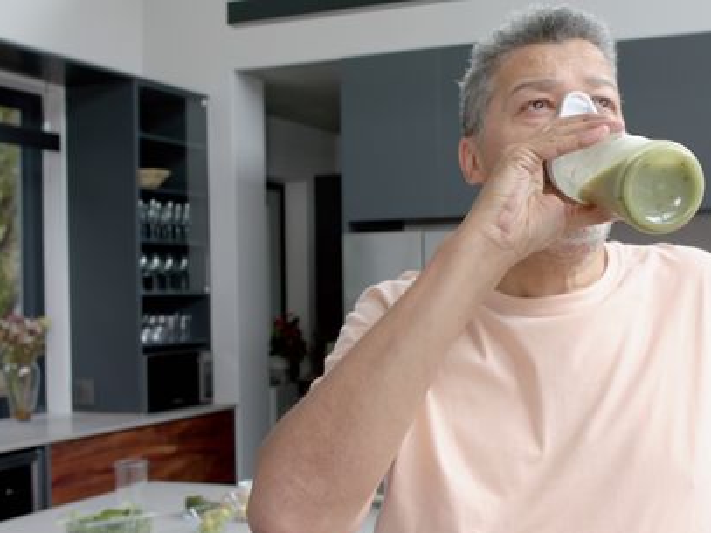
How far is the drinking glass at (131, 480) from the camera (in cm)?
227.3
